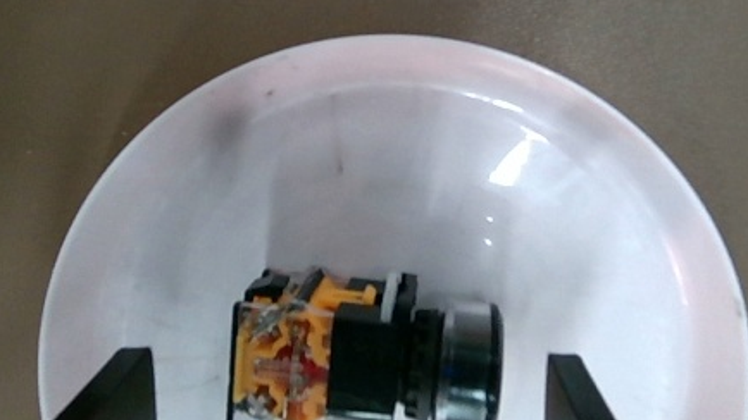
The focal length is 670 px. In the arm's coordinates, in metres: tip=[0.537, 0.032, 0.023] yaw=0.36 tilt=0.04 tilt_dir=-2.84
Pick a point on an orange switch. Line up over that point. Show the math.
Orange switch: pixel (362, 374)
Going straight down, the gripper lands at: (356, 368)
Offset right in the image ≈ 0.002 m
Offset up in the image ≈ -0.002 m
Image right, in the arm's axes = (cos(yaw), sin(yaw)) = (cos(0.36), sin(0.36)) = (0.936, 0.352)
Image up, in the arm's axes = (-sin(yaw), cos(yaw)) = (-0.352, 0.936)
Move = offset right * image right + offset up * image up = 0.002 * (0.936, 0.352) + (-0.002) * (-0.352, 0.936) = (0.003, -0.001) m
New position = tip + move = (0.537, 0.032) + (0.003, -0.001) = (0.540, 0.031) m
Distance to move = sqrt(0.003^2 + (-0.001)^2) = 0.003 m
Lined up before the move (within 0.02 m)? 0.003 < 0.02, so yes
